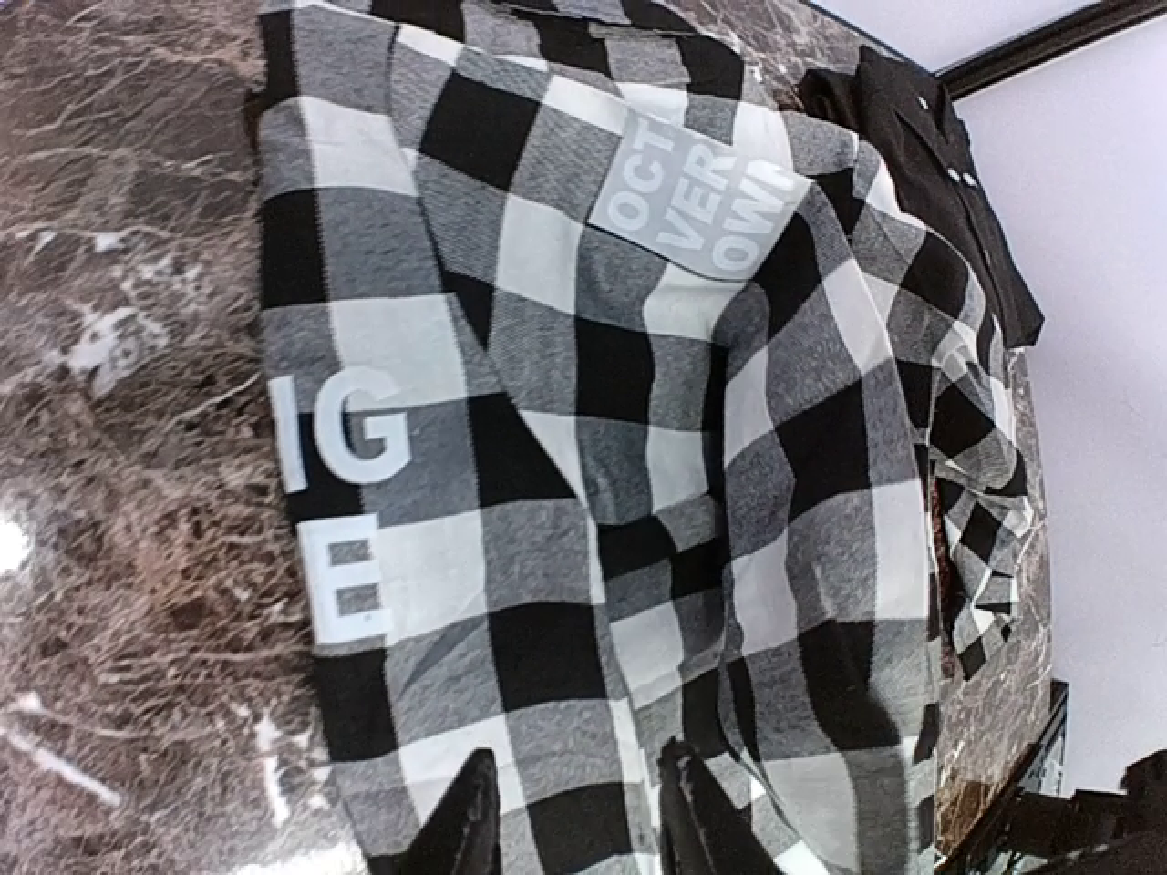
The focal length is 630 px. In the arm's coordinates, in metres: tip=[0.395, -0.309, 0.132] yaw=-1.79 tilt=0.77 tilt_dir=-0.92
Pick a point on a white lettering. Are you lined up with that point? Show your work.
White lettering: at (334, 627)
Where the gripper would land if it went straight down: (404, 660)
Gap right in the image ≈ -0.022 m
Gap up in the image ≈ 0.011 m
Image right, in the arm's axes = (cos(yaw), sin(yaw)) = (cos(-1.79), sin(-1.79)) = (-0.217, -0.976)
Image up, in the arm's axes = (-sin(yaw), cos(yaw)) = (0.976, -0.217)
Move = gap right × image right + gap up × image up = -0.022 × (-0.217, -0.976) + 0.011 × (0.976, -0.217) = (0.016, 0.019) m
Target = tip + move = (0.395, -0.309) + (0.016, 0.019) = (0.411, -0.290) m
Length of the move = √(0.016² + 0.019²) = 0.025 m
Lined up (within 0.02 m)? 0.025 ≥ 0.02, so no
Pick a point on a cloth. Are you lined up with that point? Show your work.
Cloth: at (580, 460)
Where the gripper would land if it went straight down: (404, 660)
Gap right in the image ≈ 0.062 m
Gap up in the image ≈ 0.064 m
Image right, in the arm's axes = (cos(yaw), sin(yaw)) = (cos(-1.79), sin(-1.79)) = (-0.217, -0.976)
Image up, in the arm's axes = (-sin(yaw), cos(yaw)) = (0.976, -0.217)
Move = gap right × image right + gap up × image up = 0.062 × (-0.217, -0.976) + 0.064 × (0.976, -0.217) = (0.049, -0.074) m
Target = tip + move = (0.395, -0.309) + (0.049, -0.074) = (0.444, -0.383) m
Length of the move = √(0.049² + (-0.074)²) = 0.089 m
Lined up (within 0.02 m)? 0.089 ≥ 0.02, so no
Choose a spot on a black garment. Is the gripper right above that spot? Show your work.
Black garment: at (894, 101)
Where the gripper would land if it went straight down: (404, 660)
Gap right in the image ≈ 0.300 m
Gap up in the image ≈ 0.313 m
Image right, in the arm's axes = (cos(yaw), sin(yaw)) = (cos(-1.79), sin(-1.79)) = (-0.217, -0.976)
Image up, in the arm's axes = (-sin(yaw), cos(yaw)) = (0.976, -0.217)
Move = gap right × image right + gap up × image up = 0.300 × (-0.217, -0.976) + 0.313 × (0.976, -0.217) = (0.240, -0.361) m
Target = tip + move = (0.395, -0.309) + (0.240, -0.361) = (0.635, -0.670) m
Length of the move = √(0.240² + (-0.361)²) = 0.433 m
Lined up (within 0.02 m)? 0.433 ≥ 0.02, so no
